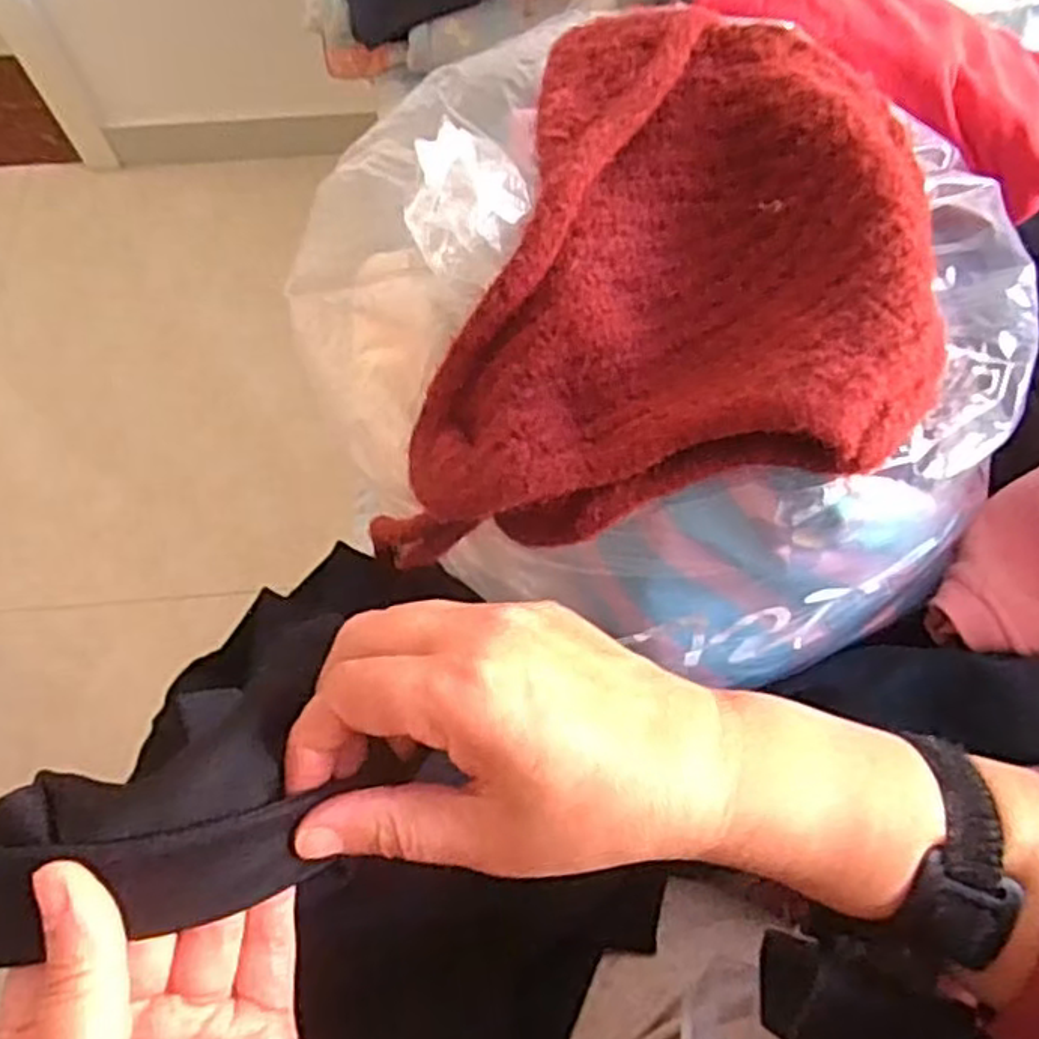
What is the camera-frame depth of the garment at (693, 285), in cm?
43.5
